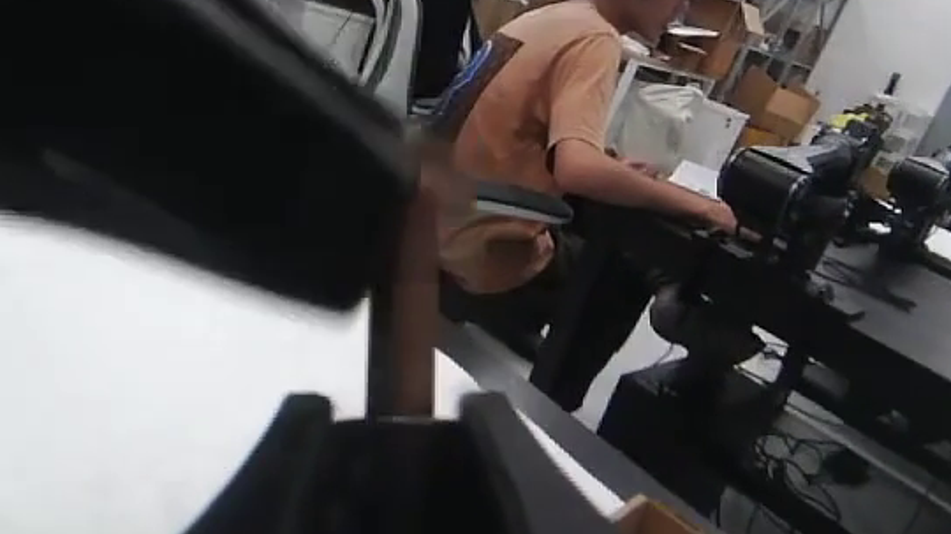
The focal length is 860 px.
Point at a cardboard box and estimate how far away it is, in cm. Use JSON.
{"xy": [777, 110], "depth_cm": 562.1}
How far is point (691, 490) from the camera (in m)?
1.823
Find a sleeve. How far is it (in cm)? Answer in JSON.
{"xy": [587, 69], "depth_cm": 150.0}
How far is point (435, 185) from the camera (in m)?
0.123
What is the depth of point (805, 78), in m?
6.183
